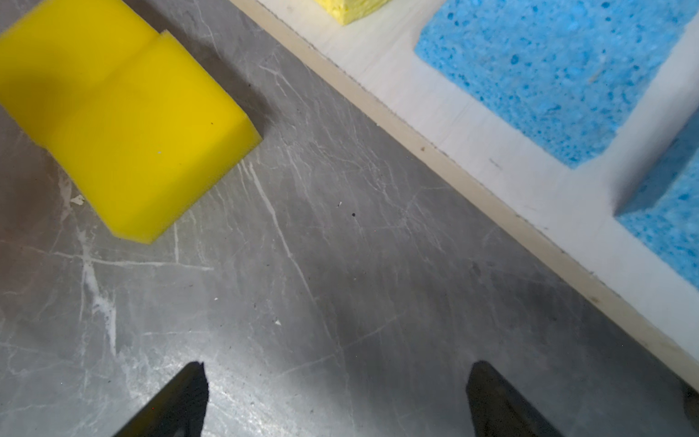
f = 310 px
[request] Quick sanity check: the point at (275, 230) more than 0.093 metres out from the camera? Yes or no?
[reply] Yes
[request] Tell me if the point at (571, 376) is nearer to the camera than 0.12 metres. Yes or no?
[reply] No
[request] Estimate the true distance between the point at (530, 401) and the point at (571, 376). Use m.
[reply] Approx. 0.025 metres
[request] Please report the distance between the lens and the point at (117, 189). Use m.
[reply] Approx. 0.148 metres
